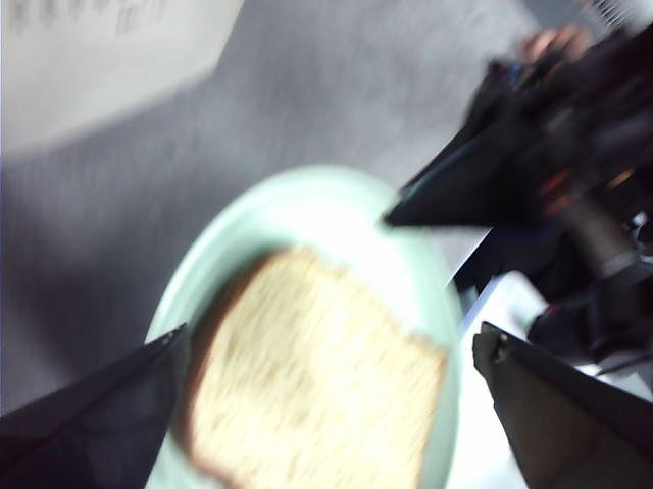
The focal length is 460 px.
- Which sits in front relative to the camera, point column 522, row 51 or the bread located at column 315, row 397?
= bread located at column 315, row 397
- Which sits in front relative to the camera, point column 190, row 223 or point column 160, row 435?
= point column 160, row 435
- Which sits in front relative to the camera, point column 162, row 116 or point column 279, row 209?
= point column 279, row 209
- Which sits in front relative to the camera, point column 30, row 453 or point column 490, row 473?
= point column 30, row 453
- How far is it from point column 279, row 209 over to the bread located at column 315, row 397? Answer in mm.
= 103
